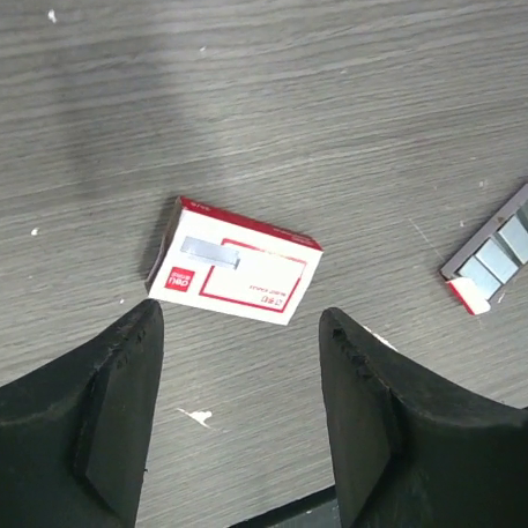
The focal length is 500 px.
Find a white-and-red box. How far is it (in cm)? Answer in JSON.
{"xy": [237, 265], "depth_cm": 20.4}
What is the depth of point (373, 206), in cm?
23.1
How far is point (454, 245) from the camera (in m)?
0.264
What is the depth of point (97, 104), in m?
0.168
